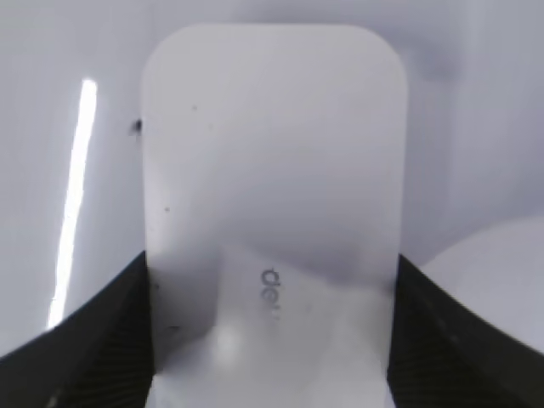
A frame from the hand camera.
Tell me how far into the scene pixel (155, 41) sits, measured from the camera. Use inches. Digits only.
4.6
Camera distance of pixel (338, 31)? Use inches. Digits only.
3.6
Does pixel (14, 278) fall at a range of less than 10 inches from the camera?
Yes.
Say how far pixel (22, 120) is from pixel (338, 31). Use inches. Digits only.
3.9
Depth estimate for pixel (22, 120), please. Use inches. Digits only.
5.1
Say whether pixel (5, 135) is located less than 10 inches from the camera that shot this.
Yes.
